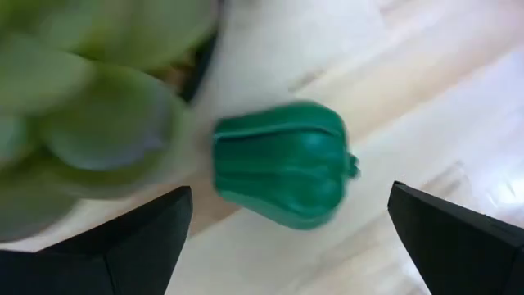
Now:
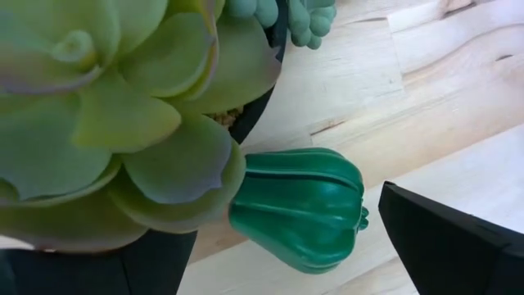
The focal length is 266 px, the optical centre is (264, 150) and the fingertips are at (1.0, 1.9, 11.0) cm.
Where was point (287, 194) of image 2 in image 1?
[267, 152]
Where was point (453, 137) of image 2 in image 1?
[444, 70]
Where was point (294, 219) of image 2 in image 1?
[280, 177]
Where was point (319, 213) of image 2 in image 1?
[304, 166]
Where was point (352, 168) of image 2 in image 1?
[333, 115]
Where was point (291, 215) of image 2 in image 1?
[276, 173]
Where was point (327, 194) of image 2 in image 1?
[309, 145]
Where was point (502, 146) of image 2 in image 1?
[499, 74]
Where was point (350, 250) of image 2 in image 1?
[341, 199]
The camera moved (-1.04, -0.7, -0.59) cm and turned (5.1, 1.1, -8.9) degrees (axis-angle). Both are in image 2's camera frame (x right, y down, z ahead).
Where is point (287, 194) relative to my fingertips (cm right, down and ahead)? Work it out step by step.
Match in image 1: (267, 152)
Lens distortion: small
Corrected for the turn = (267, 152) rotated by (-5.1, -1.1, 8.9) degrees = (260, 176)
Disparity in x = 260 - 287 = -27 px
Pixels from centre = 260 - 264 = -4 px
Depth = (focal length × move right - pixels from centre × move ahead) / disparity = (266 × (-1.04) - (-4) × (-0.59)) / (-27) = (-276.64 - 2.36) / (-27) = -279 / (-27) = 10.3 cm
Right of the camera = (x - centre x) × depth / focal length = (287 - 264) × 10.3 / 266 = 0.9 cm
Down from the camera = (y - centre y) × depth / focal length = (194 - 150) × 10.3 / 266 = 1.7 cm
From the fingertips = (right, down, depth) - fingertips = (0.9, 1.7, 10.3) - (1.0, 1.9, 11.0) = (-0.1, -0.2, -0.7) cm
Between the fingers? yes
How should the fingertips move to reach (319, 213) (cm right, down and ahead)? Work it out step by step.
Match in image 1: (304, 166)
Lens distortion: small
Corrected for the turn = (304, 166) rotated by (-5.1, -1.1, 8.9) degrees = (294, 195)
Disparity in x = 294 - 319 = -25 px
Pixels from centre = 294 - 264 = 30 px
Depth = (focal length × move right - pixels from centre × move ahead) / disparity = (266 × (-1.04) - 30 × (-0.59)) / (-25) = (-276.64 - (-17.7)) / (-25) = -258.94 / (-25) = 10.4 cm
Right of the camera = (x - centre x) × depth / focal length = (319 - 264) × 10.4 / 266 = 2.2 cm
Down from the camera = (y - centre y) × depth / focal length = (213 - 150) × 10.4 / 266 = 2.5 cm
From the fingertips = (right, down, depth) - fingertips = (2.2, 2.5, 10.4) - (1.0, 1.9, 11.0) = (1.2, 0.6, -0.6) cm
Between the fingers? yes
